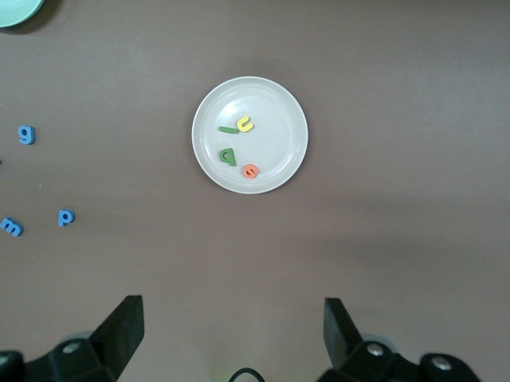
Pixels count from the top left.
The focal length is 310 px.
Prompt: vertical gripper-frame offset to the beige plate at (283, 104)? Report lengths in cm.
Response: 16.6cm up.

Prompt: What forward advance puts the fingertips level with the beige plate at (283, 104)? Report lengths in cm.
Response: 38.1cm.

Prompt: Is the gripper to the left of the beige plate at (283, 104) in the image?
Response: Yes.

